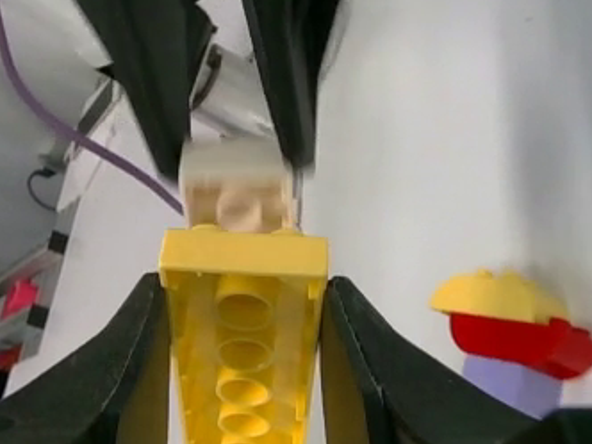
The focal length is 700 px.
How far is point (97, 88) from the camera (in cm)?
117.0
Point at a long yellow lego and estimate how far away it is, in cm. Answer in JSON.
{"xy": [243, 291], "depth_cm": 13.2}
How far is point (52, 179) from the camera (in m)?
1.480
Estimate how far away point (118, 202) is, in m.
0.878
